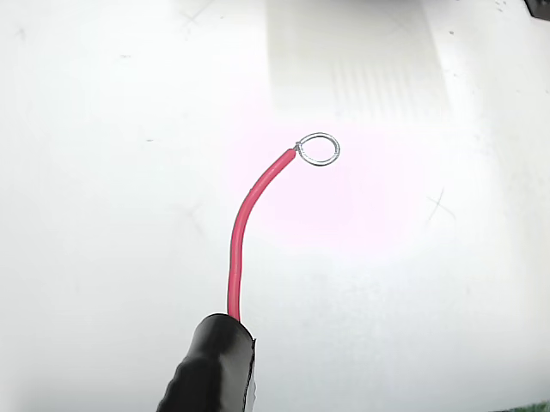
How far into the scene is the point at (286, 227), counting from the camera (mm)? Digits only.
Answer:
254
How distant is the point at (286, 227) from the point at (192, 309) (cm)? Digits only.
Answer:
5.3
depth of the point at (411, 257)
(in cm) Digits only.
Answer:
25.0
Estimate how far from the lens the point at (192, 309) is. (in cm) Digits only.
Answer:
23.7
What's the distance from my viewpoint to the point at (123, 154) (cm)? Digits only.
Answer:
26.7
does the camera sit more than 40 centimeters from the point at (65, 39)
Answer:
No.
